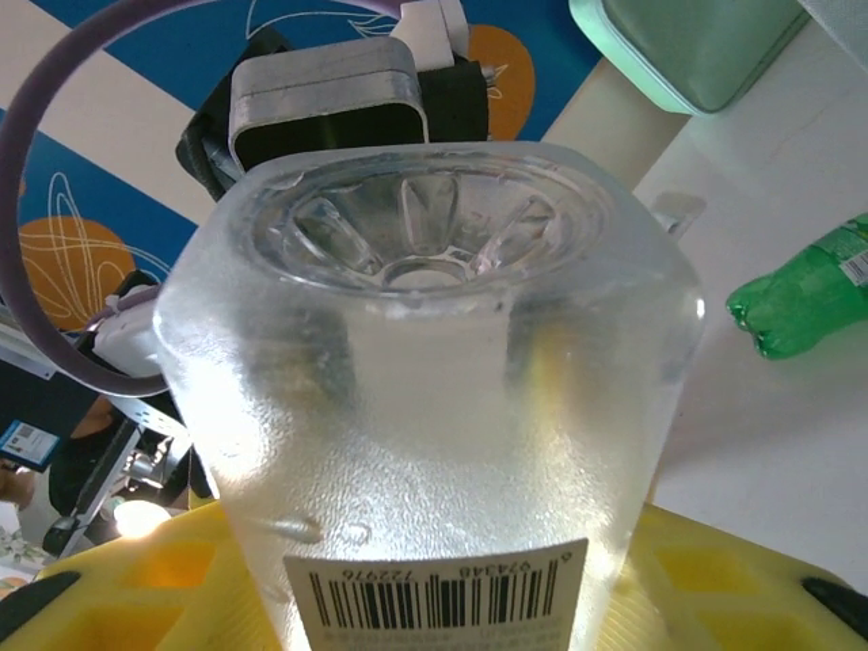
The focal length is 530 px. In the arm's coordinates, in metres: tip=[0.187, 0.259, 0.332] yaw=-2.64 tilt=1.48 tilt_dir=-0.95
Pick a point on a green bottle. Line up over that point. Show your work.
Green bottle: pixel (794, 305)
Where the gripper would land: below the image
Error right in the image ≈ 0.061 m
Error up in the image ≈ 0.249 m
Image right, in the arm's axes = (cos(yaw), sin(yaw)) = (cos(-2.64), sin(-2.64)) = (-0.877, -0.481)
Image up, in the arm's axes = (-sin(yaw), cos(yaw)) = (0.481, -0.877)
Move = error right · image right + error up · image up = 0.061 · (-0.877, -0.481) + 0.249 · (0.481, -0.877) = (0.066, -0.248) m
Goal = tip + move = (0.187, 0.259) + (0.066, -0.248) = (0.253, 0.011) m
Distance to move = √(0.066² + (-0.248)²) = 0.257 m
Lined up before moving (within 0.02 m)? 0.257 ≥ 0.02, so no
